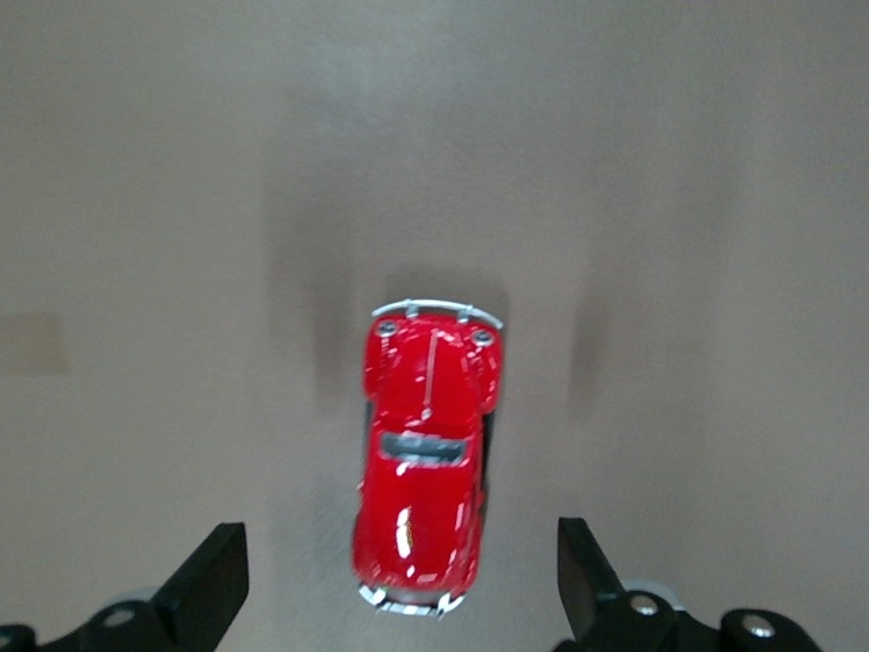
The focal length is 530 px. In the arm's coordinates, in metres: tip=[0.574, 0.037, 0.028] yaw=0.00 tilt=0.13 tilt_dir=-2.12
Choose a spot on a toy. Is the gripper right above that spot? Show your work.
Toy: at (425, 462)
Going straight down, the gripper lands at: (405, 530)
Error right in the image ≈ 0.007 m
Error up in the image ≈ 0.022 m
Image right, in the arm's axes = (cos(yaw), sin(yaw)) = (cos(0.00), sin(0.00)) = (1.000, 0.000)
Image up, in the arm's axes = (-sin(yaw), cos(yaw)) = (0.000, 1.000)
Move = error right × image right + error up × image up = 0.007 × (1.000, 0.000) + 0.022 × (0.000, 1.000) = (0.007, 0.022) m
Goal = tip + move = (0.574, 0.037) + (0.007, 0.022) = (0.581, 0.059) m
Distance to move = √(0.007² + 0.022²) = 0.023 m
Lined up (within 0.02 m)? 0.023 ≥ 0.02, so no
